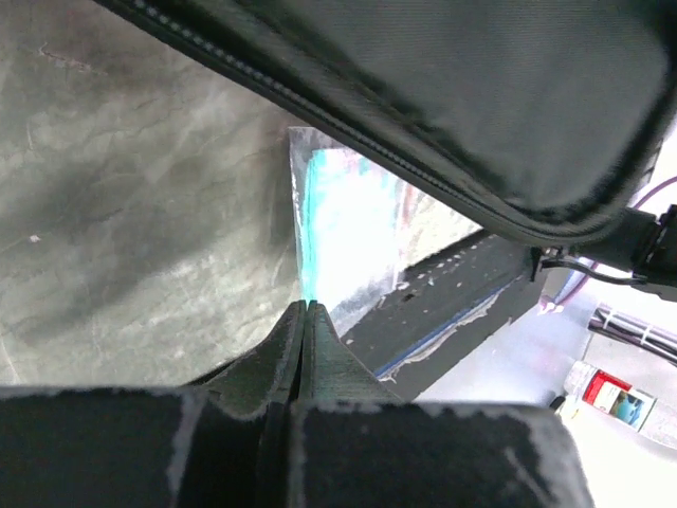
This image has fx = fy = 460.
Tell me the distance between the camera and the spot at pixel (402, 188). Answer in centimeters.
24.9 cm
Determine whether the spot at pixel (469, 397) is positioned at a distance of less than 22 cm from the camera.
no
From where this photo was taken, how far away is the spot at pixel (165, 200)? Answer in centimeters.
15.6 cm
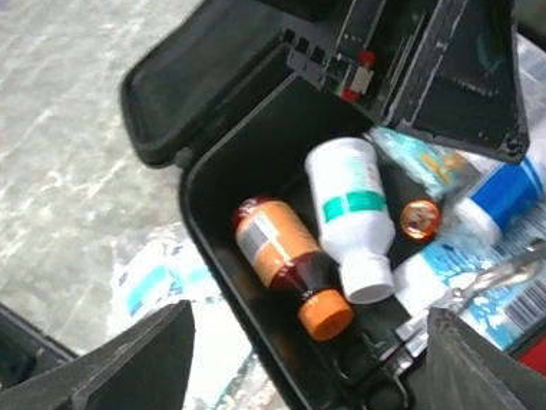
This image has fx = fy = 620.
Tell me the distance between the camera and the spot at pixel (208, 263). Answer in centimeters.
35.9 cm
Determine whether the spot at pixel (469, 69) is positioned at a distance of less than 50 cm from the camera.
yes
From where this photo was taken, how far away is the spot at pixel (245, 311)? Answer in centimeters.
34.0 cm
